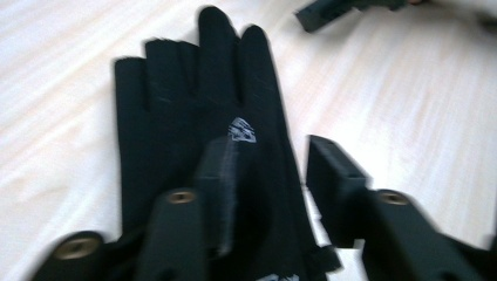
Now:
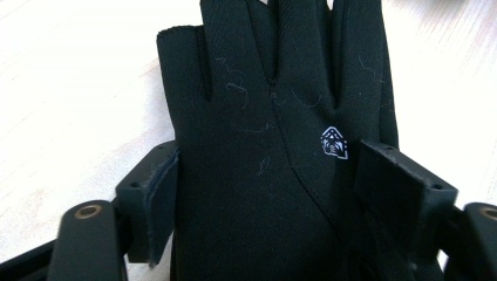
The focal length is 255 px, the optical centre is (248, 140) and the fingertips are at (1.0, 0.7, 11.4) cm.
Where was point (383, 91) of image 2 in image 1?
[274, 96]
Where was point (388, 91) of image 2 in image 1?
[277, 96]
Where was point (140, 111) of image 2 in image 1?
[90, 124]
